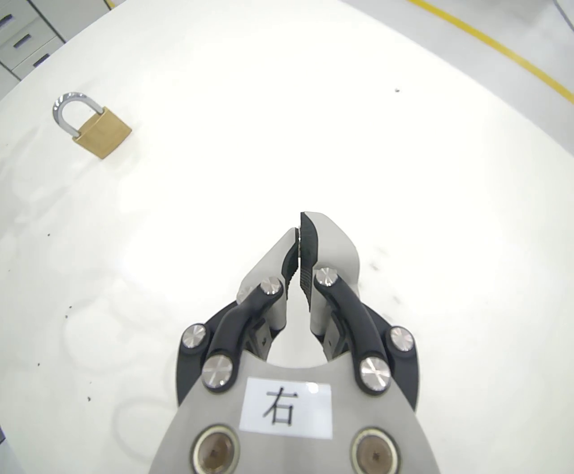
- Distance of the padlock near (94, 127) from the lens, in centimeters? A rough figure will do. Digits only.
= 19
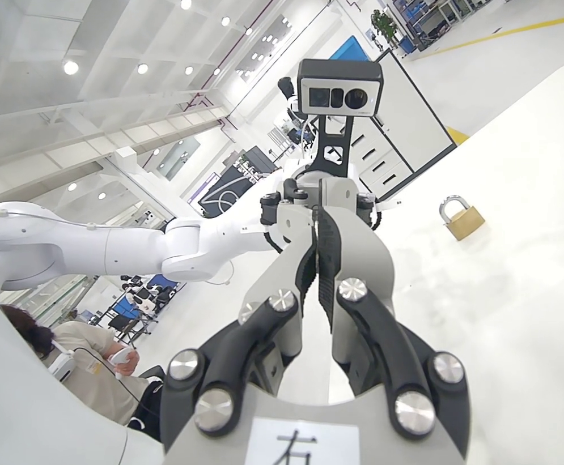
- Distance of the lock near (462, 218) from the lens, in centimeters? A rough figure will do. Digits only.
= 34
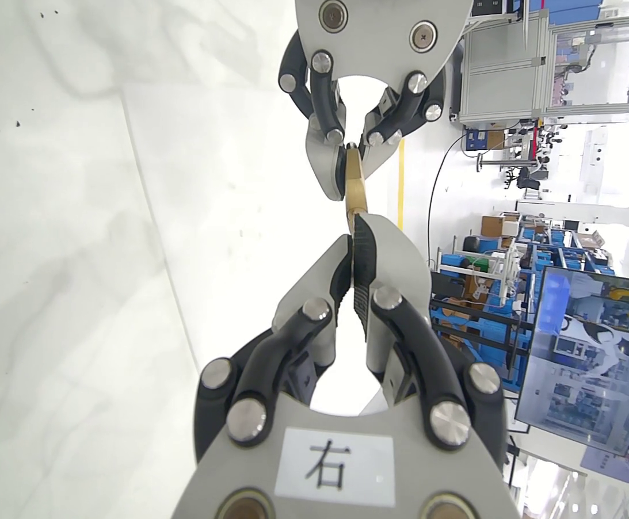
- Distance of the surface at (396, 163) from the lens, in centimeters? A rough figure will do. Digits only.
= 200
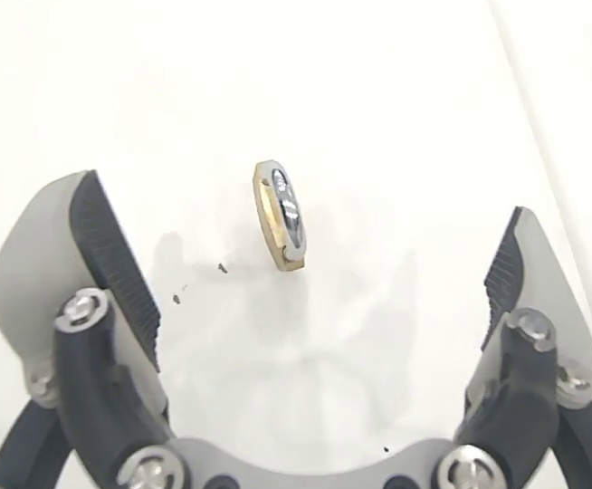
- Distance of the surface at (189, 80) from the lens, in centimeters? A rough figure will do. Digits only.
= 20
